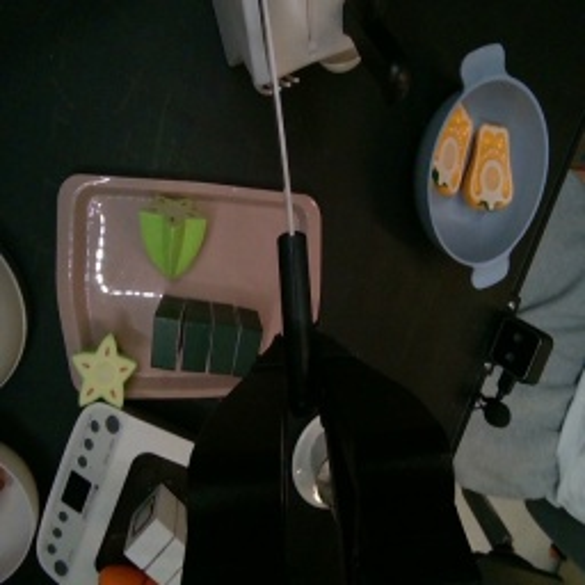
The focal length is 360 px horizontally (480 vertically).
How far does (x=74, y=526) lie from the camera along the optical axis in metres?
0.333

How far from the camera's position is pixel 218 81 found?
0.942ft

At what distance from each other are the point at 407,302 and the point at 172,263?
0.780 ft

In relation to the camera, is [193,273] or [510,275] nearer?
[193,273]

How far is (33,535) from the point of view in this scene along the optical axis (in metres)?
0.328

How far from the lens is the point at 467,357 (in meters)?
0.417

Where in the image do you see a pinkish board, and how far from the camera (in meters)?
(115,229), 0.297 meters

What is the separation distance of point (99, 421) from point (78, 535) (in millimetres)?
96

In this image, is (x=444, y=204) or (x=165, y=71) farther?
(x=444, y=204)

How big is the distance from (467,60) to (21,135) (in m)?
0.344

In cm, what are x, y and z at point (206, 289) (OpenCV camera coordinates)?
(-7.9, -0.4, 32.6)

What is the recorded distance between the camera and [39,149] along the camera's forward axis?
0.274m

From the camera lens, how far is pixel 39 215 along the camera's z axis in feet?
0.936

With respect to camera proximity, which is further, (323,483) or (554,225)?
(554,225)

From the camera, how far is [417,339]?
0.393 m

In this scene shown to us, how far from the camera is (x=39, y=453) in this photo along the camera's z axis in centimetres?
33.5

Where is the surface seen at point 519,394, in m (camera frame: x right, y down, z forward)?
(0.379, 0.125, 0.594)

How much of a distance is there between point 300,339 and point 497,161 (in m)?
0.297
